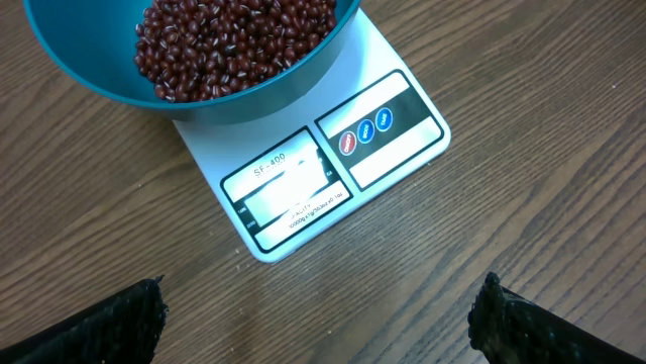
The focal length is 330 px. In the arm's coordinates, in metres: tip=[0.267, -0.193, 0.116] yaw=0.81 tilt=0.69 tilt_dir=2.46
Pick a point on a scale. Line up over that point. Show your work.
Scale: at (297, 166)
Spot straight below the gripper: (334, 278)
Offset right in the picture ≈ -0.024 m
Offset up in the picture ≈ 0.070 m
Picture right, in the arm's axes = (cos(yaw), sin(yaw)) = (cos(0.81), sin(0.81)) = (0.689, 0.724)
Picture up, in the arm's axes = (-sin(yaw), cos(yaw)) = (-0.724, 0.689)
Move = offset right · picture right + offset up · picture up = -0.024 · (0.689, 0.724) + 0.070 · (-0.724, 0.689) = (-0.067, 0.031) m
Target = tip + move = (0.267, -0.193) + (-0.067, 0.031) = (0.200, -0.162) m
Distance to move = √((-0.067)² + 0.031²) = 0.074 m
Lined up already (within 0.02 m)? 0.074 ≥ 0.02, so no
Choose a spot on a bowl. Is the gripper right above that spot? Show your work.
Bowl: at (84, 28)
Spot straight below the gripper: (334, 278)
Offset right in the picture ≈ -0.132 m
Offset up in the picture ≈ 0.130 m
Picture right, in the arm's axes = (cos(yaw), sin(yaw)) = (cos(0.81), sin(0.81)) = (0.689, 0.724)
Picture up, in the arm's axes = (-sin(yaw), cos(yaw)) = (-0.724, 0.689)
Move = offset right · picture right + offset up · picture up = -0.132 · (0.689, 0.724) + 0.130 · (-0.724, 0.689) = (-0.185, -0.006) m
Target = tip + move = (0.267, -0.193) + (-0.185, -0.006) = (0.082, -0.199) m
Distance to move = √((-0.185)² + (-0.006)²) = 0.185 m
Lined up (within 0.02 m)? 0.185 ≥ 0.02, so no
